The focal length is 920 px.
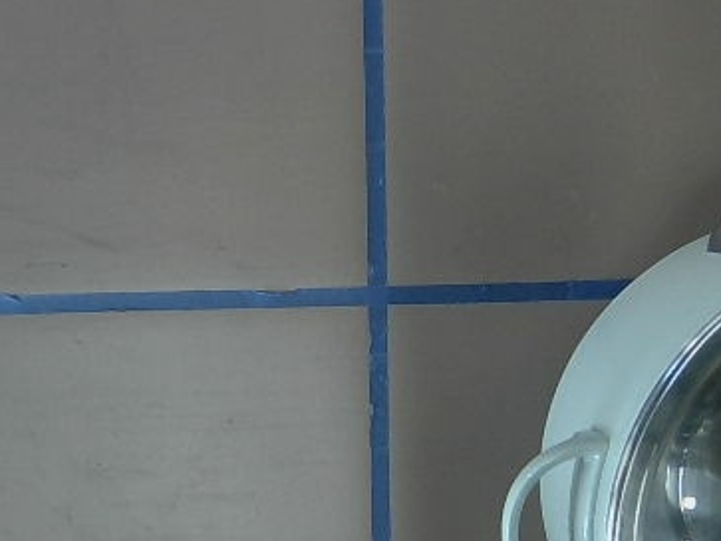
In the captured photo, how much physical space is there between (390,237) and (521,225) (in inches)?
2.62

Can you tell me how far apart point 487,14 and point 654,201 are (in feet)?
0.41

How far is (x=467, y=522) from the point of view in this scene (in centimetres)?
48.2

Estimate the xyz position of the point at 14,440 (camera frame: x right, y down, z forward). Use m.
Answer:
(-0.185, 0.091, 0.480)

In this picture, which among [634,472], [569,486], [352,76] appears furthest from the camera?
[352,76]

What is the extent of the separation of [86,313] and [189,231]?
0.07 m

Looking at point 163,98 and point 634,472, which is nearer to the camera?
point 634,472

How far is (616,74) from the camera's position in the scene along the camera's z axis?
47.0 centimetres

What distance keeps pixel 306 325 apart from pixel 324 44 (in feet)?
0.46

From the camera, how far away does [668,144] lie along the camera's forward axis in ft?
1.55

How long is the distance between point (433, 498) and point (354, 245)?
0.14 meters

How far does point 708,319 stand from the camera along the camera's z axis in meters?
0.35

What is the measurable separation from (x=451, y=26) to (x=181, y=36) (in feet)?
0.44

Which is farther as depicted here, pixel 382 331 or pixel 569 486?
pixel 382 331

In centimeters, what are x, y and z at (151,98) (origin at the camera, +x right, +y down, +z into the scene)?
(-10.6, -8.7, 47.0)

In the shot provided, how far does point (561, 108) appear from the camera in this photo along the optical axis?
471mm

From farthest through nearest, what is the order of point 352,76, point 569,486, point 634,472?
point 352,76 > point 569,486 > point 634,472

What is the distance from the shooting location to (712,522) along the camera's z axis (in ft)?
1.40

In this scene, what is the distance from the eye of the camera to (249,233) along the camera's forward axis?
1.554 ft

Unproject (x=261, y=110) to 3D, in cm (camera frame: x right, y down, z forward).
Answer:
(-5.0, -8.0, 47.1)

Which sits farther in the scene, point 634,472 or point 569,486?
point 569,486

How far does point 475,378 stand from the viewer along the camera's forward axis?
478 millimetres

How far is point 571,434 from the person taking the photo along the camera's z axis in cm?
39.9
